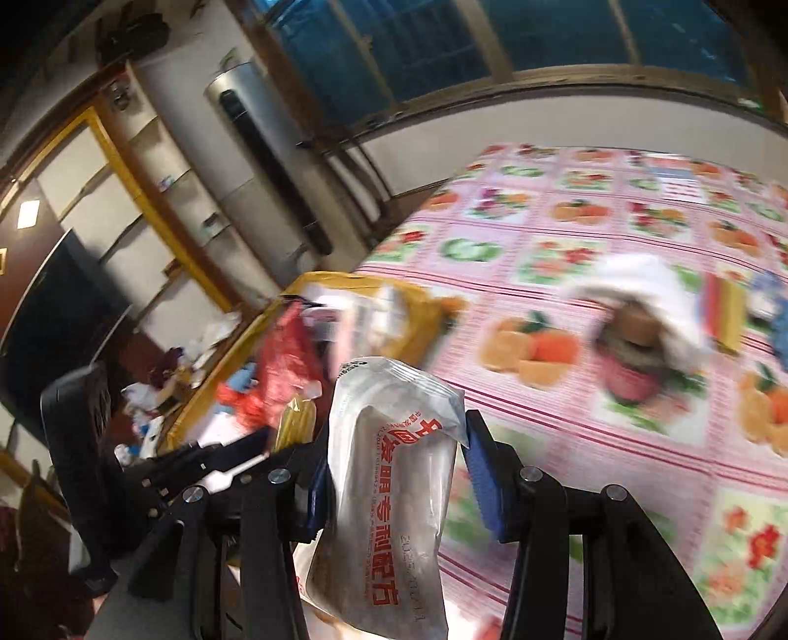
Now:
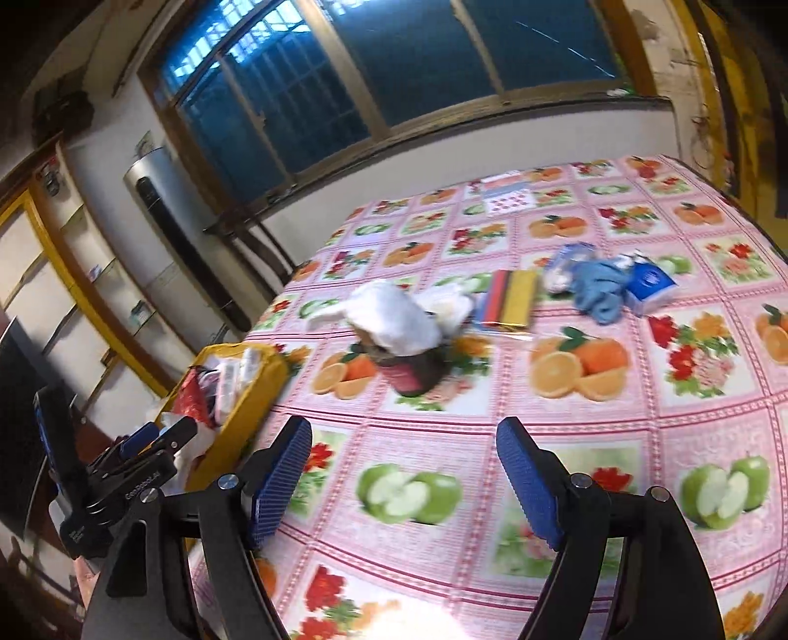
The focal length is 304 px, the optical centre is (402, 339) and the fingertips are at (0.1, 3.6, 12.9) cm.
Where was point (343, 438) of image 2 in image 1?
[534, 445]
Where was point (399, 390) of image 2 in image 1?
[617, 393]
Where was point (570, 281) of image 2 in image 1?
[777, 314]
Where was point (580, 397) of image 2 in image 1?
[770, 446]
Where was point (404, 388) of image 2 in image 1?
[627, 393]
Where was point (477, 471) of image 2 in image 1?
[691, 515]
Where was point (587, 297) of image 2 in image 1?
[785, 338]
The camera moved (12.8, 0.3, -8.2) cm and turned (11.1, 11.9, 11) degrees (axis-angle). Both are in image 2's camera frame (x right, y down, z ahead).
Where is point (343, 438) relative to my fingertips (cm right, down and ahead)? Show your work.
Same point in image 1: (534, 445)
Lens distortion: too large to triangulate
Depth ≈ 27.4 cm
Right of the camera ≈ -5.6 cm
Down from the camera ≈ 9.5 cm
Offset = (right, down, depth) − fingertips = (-5.6, 9.5, 27.4) − (0.1, 3.6, 12.9) = (-5.7, 5.9, 14.5) cm
Would the fingertips close on that exact spot? no
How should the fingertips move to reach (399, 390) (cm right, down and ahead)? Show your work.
Same point in image 1: (617, 393)
Lens distortion: too large to triangulate
Depth ≈ 27.4 cm
Right of the camera = (x − centre x) × depth ÷ focal length = (399 − 402) × 27.4 ÷ 304 = -0.3 cm
Down from the camera = (y − centre y) × depth ÷ focal length = (390 − 339) × 27.4 ÷ 304 = 4.6 cm
Offset = (right, down, depth) − fingertips = (-0.3, 4.6, 27.4) − (0.1, 3.6, 12.9) = (-0.4, 1.0, 14.5) cm
Would the fingertips close on that exact spot? no
